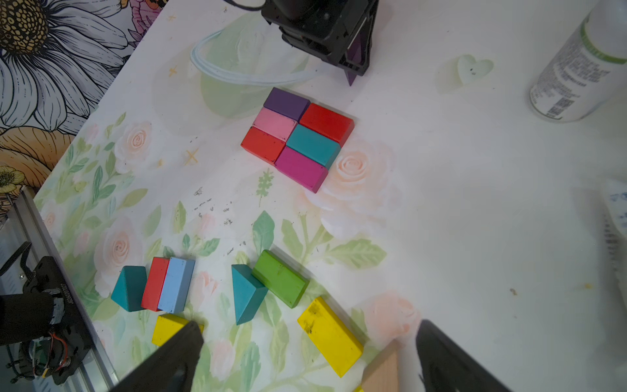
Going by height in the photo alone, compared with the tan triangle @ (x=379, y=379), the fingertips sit higher.
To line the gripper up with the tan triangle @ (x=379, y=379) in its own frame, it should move 5.6 centimetres to the right and 10.5 centimetres down.
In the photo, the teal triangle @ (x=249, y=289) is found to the left of the gripper.
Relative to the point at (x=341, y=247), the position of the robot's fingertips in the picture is lower.
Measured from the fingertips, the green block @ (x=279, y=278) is 14.3 centimetres away.
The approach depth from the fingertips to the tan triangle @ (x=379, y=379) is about 3.6 centimetres.
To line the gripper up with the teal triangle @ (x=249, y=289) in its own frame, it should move 6.1 centimetres to the left and 8.4 centimetres down.
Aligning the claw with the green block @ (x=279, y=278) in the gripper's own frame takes 3.1 centimetres to the left and 8.2 centimetres down.
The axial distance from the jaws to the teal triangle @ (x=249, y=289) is 10.2 centimetres.
